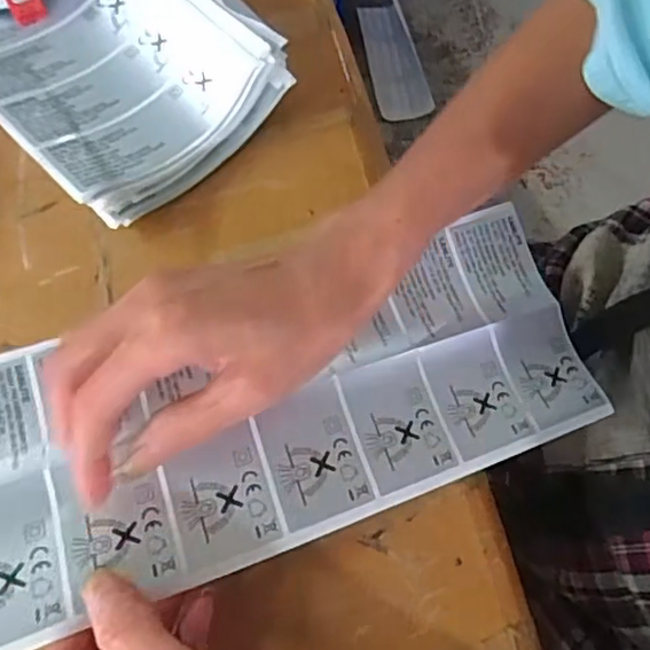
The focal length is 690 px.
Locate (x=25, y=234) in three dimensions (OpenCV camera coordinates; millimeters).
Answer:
(-161, -53, 401)

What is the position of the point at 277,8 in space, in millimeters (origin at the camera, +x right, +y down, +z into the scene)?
(-29, -206, 437)

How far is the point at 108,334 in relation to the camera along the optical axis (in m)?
0.269

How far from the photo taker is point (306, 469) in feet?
1.050

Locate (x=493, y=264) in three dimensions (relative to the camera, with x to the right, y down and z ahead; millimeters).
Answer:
(93, -35, 368)

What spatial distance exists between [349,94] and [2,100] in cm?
19.1

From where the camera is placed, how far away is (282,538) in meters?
0.308

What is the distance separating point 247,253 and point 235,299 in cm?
12.5

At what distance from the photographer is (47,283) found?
1.276ft

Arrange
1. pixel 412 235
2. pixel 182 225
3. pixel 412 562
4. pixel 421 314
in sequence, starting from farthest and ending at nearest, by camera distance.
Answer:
pixel 182 225 > pixel 421 314 > pixel 412 562 > pixel 412 235

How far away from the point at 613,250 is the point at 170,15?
32.0 cm

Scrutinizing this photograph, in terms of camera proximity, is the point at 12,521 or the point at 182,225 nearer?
the point at 12,521

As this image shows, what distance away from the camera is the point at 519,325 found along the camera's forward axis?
0.353 meters

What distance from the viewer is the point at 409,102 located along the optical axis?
1.335 metres

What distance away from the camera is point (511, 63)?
1.065ft

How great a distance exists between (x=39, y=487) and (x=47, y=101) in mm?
217

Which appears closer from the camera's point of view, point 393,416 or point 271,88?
point 393,416

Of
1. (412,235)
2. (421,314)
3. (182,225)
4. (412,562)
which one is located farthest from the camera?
(182,225)

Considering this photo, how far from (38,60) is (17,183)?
0.075 m

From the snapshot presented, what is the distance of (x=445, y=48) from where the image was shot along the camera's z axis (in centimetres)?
142.5

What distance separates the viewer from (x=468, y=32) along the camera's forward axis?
1437 mm

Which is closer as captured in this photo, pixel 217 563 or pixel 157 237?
pixel 217 563

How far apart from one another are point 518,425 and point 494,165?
127 millimetres
